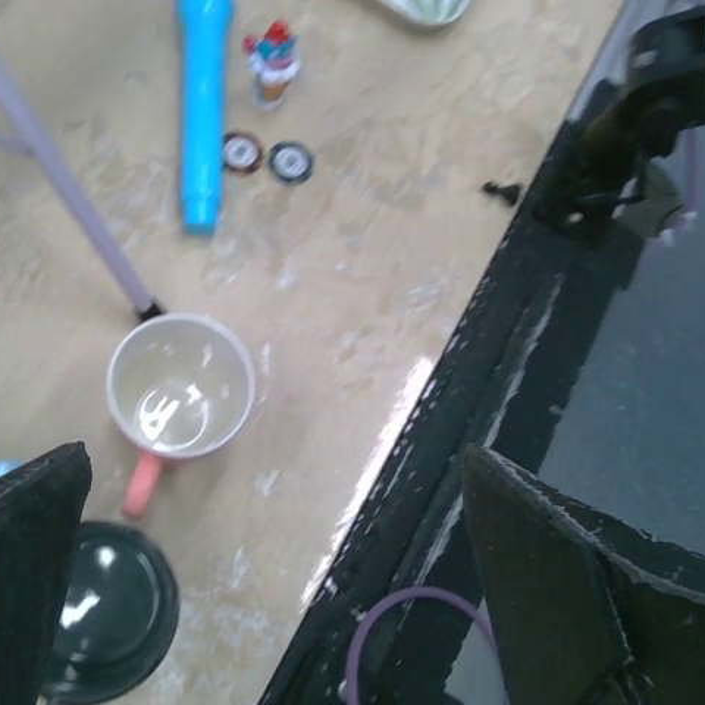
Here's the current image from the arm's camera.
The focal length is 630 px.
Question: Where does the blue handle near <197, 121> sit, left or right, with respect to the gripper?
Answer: My answer: left.

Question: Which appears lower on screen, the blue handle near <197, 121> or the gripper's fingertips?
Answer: In the image, the gripper's fingertips appear lower than the blue handle near <197, 121>.

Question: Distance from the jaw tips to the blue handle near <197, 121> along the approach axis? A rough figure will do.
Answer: 15 inches ahead.

